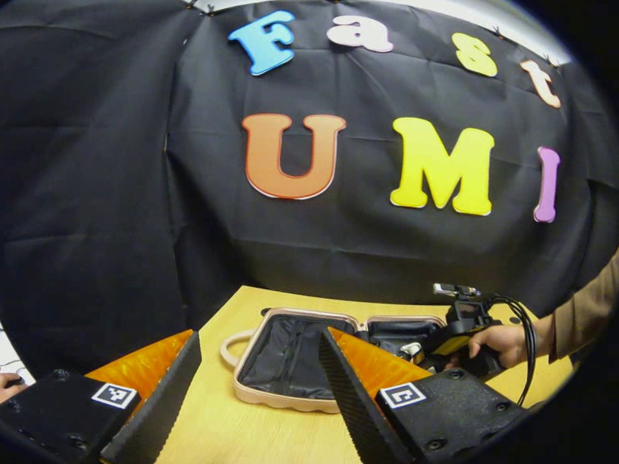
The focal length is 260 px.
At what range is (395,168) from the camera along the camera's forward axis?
62.3 cm

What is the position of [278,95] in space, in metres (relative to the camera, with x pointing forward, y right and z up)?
(0.619, -0.072, 0.448)

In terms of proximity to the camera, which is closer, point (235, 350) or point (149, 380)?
point (149, 380)

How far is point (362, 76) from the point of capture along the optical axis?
581mm

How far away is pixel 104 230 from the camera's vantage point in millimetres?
464

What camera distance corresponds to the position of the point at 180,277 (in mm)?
699

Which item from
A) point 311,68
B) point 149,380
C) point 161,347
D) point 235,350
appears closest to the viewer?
point 149,380

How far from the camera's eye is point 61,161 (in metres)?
0.33

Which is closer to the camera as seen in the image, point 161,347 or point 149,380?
point 149,380

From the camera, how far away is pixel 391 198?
638 millimetres

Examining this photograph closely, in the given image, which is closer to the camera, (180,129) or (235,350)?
(235,350)

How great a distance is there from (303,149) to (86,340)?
2.882 feet

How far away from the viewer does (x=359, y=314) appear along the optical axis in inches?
24.57

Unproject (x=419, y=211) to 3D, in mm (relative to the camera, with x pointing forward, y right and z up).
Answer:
(634, 303, 62)

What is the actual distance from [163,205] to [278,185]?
0.34 metres

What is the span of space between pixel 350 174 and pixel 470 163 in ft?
1.22

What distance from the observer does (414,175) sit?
2.029 ft

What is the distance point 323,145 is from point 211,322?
58.0 cm

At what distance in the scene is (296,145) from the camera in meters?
0.64

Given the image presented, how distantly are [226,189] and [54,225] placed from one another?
1.594 ft

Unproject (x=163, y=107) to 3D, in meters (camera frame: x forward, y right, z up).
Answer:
(0.550, -0.408, 0.419)

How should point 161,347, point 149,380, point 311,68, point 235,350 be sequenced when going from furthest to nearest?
point 311,68 → point 235,350 → point 161,347 → point 149,380

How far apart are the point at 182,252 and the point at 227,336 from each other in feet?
1.17
